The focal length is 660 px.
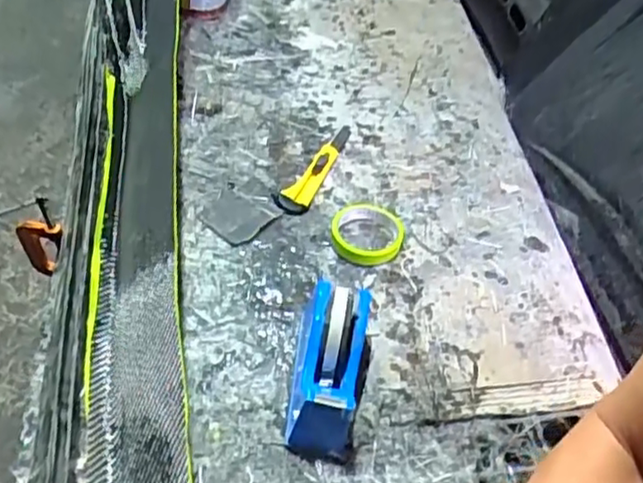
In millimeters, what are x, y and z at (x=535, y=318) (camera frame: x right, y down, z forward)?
(252, 90, 778)

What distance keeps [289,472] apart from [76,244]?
13.53 inches

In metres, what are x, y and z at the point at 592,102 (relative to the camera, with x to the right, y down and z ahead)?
(0.680, -0.350, 1.657)

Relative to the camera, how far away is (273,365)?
70.9 centimetres

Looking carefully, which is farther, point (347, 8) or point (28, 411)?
point (347, 8)

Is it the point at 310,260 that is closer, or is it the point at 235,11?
the point at 310,260

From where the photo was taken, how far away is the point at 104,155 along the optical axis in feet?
2.87

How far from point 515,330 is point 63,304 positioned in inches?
19.63

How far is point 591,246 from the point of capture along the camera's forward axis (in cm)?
164.3

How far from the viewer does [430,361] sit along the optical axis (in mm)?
733

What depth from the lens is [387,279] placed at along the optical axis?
0.80m

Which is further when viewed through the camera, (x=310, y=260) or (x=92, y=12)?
(x=92, y=12)

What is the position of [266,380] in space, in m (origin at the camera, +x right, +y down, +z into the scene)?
(-0.058, 0.147, 0.699)

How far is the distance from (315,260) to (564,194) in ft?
3.73

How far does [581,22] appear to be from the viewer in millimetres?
1623

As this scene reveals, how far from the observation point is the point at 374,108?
40.98 inches

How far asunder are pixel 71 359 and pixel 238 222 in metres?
0.28

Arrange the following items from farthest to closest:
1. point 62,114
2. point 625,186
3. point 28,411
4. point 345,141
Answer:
point 62,114 > point 625,186 > point 345,141 > point 28,411

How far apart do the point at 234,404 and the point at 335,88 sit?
1.930 feet

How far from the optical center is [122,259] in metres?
0.75

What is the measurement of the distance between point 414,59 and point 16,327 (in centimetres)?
115.2

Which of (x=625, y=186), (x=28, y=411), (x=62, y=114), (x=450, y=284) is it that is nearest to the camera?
(x=28, y=411)

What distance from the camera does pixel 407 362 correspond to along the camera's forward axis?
72.9cm
